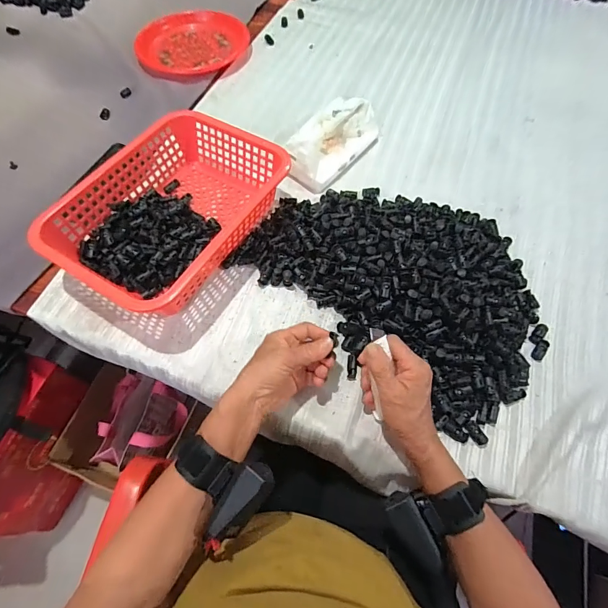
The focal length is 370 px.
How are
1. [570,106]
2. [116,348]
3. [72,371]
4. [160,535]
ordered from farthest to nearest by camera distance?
1. [72,371]
2. [570,106]
3. [116,348]
4. [160,535]

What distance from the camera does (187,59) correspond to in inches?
29.12

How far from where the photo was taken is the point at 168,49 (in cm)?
74.0

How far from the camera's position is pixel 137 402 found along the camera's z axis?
77.4cm

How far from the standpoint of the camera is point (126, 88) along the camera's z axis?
683mm

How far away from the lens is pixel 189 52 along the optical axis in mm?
742

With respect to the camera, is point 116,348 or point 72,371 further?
point 72,371

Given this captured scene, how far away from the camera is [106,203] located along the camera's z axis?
1.677 feet

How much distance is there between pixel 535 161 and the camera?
0.615m

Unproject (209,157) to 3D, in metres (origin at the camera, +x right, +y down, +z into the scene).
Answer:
(-0.147, -0.229, 0.584)

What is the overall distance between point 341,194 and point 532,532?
0.667 metres

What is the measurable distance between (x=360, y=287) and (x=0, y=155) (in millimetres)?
619

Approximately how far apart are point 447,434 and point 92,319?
17.79 inches

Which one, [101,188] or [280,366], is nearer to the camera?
[280,366]

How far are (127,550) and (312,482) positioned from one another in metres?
0.257

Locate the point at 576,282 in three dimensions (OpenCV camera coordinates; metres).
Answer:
(0.372, -0.030, 0.511)

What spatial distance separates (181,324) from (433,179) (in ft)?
1.442

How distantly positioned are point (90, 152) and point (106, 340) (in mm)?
368

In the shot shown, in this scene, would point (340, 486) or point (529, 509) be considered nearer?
point (529, 509)

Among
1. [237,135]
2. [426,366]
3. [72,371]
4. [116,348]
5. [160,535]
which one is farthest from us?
[72,371]

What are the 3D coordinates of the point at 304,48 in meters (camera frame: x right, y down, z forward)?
(0.002, -0.520, 0.762)

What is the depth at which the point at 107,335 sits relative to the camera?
0.469 meters

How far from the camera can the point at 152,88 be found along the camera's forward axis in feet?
2.280
